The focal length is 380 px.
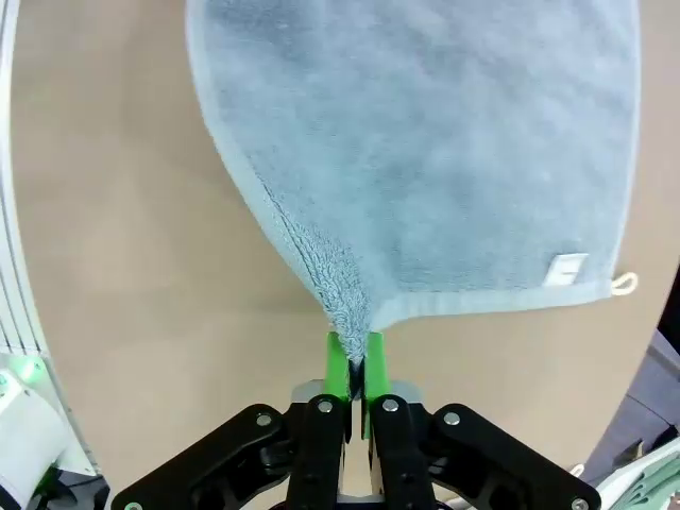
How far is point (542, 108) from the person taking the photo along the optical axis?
223mm

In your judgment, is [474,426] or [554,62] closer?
[474,426]

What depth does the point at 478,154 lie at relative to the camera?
0.230 metres

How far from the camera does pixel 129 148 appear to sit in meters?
0.199

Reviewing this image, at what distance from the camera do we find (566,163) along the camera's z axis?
0.240 metres

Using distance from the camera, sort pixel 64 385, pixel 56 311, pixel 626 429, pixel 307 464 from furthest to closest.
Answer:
pixel 626 429 > pixel 64 385 > pixel 56 311 > pixel 307 464

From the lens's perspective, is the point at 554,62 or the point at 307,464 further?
the point at 554,62

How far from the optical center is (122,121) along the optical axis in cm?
19.3

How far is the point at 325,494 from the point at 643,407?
115.25 inches

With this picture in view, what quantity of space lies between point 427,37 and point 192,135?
0.150 meters

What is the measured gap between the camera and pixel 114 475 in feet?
0.978

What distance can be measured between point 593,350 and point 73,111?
0.469 metres

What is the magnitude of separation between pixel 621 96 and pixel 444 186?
0.572 feet

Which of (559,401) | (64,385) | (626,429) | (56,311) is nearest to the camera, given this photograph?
(56,311)

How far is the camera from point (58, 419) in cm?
40.7

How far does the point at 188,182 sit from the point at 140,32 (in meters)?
0.098

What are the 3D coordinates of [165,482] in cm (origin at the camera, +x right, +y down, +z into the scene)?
(-4.2, 5.2, 7.5)

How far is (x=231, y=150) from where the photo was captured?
20.5 centimetres

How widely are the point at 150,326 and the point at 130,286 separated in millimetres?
33

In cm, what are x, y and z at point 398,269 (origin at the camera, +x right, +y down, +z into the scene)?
(3.8, 0.4, 25.4)

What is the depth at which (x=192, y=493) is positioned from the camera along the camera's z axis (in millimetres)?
74

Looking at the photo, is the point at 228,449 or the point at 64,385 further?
the point at 64,385

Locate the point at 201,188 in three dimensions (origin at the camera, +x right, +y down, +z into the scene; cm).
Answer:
(-8.3, -4.4, 21.6)
